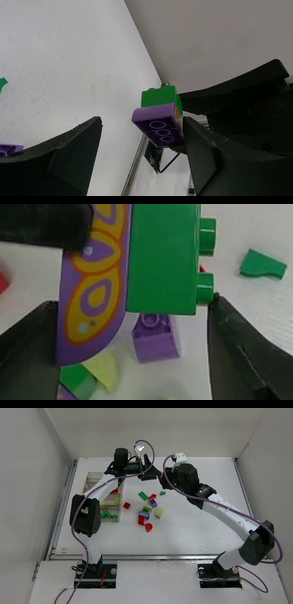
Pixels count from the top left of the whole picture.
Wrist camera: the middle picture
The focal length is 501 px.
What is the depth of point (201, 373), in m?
0.381
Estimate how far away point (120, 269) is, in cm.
13.7
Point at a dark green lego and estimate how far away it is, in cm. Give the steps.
Position in the image: (165, 255)
Opposite edges: (128, 255), (198, 259)
Apparent span = sqrt((198 - 128)**2 + (259 - 255)**2) = 70 px
Actual span ~ 1.9 cm
Distance from the camera = focal length * actual span / apparent span = 501 * 1.9 / 70 = 13.6 cm
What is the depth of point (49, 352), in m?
0.127
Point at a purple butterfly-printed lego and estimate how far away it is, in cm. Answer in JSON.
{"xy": [91, 255], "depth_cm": 13.5}
